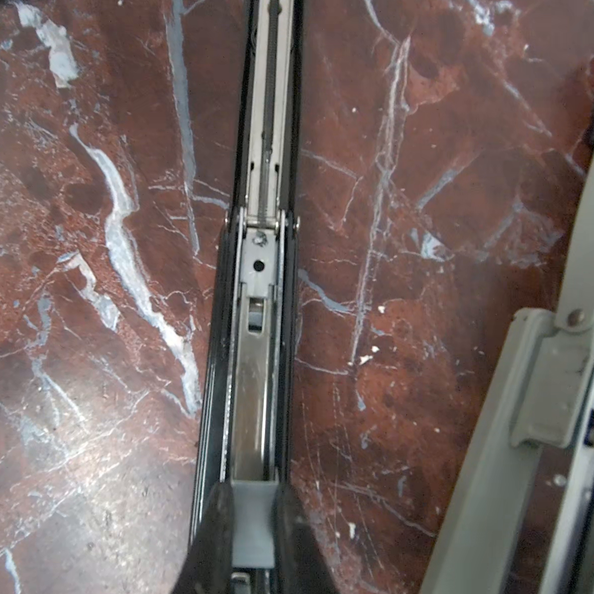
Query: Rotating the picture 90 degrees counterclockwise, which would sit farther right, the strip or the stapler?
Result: the strip
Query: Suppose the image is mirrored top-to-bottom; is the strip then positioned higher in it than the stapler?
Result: yes
